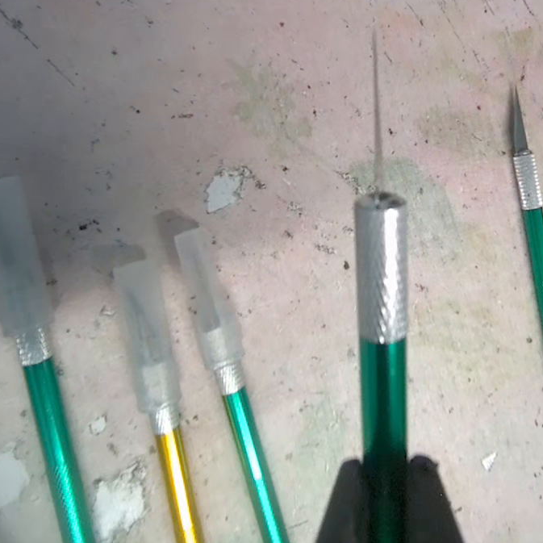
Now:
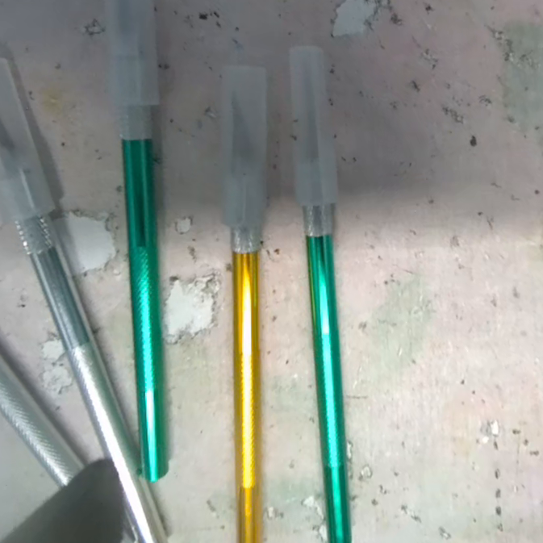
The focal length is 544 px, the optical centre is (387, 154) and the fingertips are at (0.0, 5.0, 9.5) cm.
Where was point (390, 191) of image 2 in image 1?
[287, 329]
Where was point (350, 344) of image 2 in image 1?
[281, 478]
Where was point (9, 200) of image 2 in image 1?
out of view
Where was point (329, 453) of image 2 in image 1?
out of view
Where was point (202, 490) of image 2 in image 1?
out of view
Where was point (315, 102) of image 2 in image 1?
[207, 274]
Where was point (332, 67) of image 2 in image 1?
[213, 239]
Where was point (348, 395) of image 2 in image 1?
[291, 525]
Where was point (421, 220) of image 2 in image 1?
[319, 345]
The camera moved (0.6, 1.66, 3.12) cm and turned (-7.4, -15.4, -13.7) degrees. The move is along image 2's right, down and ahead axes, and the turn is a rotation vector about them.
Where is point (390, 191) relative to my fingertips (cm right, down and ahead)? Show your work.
Match in image 1: (287, 329)
Lens distortion: small, but non-square pixels can throw off triangulation
Depth by eye ≈ 15.7 cm
Right of the camera = (x − centre x) × depth ÷ focal length = (390 − 387) × 15.7 ÷ 544 = 0.1 cm
Down from the camera = (y − centre y) × depth ÷ focal length = (191 − 154) × 15.7 ÷ 544 = 1.1 cm
Offset = (right, down, depth) − fingertips = (0.1, 1.1, 15.7) − (0.0, 5.0, 9.5) = (0.1, -3.9, 6.2) cm
If I closed now, would that point be between the fingertips? no
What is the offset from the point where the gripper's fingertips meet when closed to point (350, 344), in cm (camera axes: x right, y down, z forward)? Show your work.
Match in image 1: (281, 478)
Lens distortion: small, but non-square pixels can throw off triangulation
Depth by eye ≈ 16.2 cm
Right of the camera ≈ -1.1 cm
Down from the camera ≈ 5.3 cm
Offset = (right, down, depth) − fingertips = (-1.1, 5.3, 16.2) − (0.0, 5.0, 9.5) = (-1.1, 0.3, 6.7) cm
If I closed now, would that point be between the fingertips? no
